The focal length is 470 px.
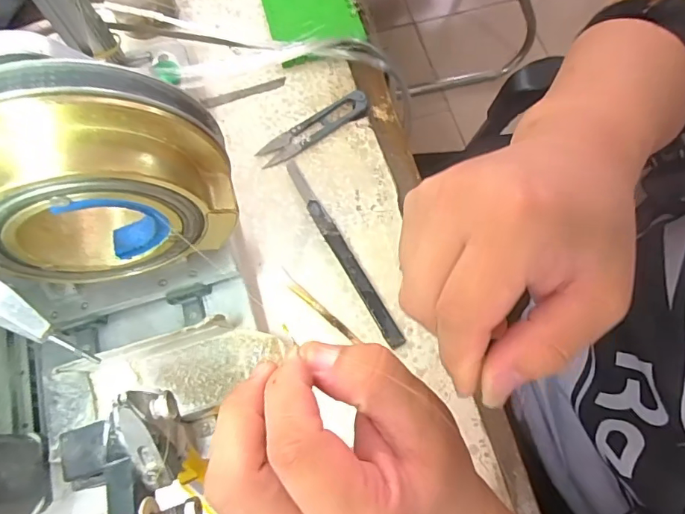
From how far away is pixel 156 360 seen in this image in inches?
12.14

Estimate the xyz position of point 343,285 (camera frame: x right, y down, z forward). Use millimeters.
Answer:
(1, 21, 347)

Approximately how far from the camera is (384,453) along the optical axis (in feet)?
0.59

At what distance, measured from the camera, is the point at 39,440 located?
0.26m

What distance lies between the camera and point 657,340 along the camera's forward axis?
10.58 inches

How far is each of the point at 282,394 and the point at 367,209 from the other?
22.0cm

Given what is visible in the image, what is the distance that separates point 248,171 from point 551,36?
1.28m

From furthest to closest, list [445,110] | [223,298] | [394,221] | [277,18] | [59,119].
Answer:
1. [445,110]
2. [277,18]
3. [394,221]
4. [223,298]
5. [59,119]

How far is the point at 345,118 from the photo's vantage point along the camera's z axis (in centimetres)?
39.3

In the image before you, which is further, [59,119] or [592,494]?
[592,494]

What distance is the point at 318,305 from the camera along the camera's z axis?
339 millimetres

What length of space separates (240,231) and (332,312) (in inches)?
3.80

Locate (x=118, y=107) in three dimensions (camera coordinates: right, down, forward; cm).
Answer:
(-8.2, -5.5, 17.2)

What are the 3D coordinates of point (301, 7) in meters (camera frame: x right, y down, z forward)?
(-0.037, -0.224, 0.422)

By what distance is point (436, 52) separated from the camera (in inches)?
49.43

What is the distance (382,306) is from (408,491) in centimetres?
17.1

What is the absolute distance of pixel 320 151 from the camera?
38.8cm

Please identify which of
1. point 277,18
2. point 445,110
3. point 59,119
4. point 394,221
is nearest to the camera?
point 59,119

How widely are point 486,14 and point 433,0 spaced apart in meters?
0.23

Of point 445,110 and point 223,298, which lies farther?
point 445,110

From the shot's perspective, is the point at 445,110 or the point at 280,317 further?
the point at 445,110

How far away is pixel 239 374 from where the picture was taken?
0.30 meters

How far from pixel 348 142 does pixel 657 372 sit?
0.869 feet
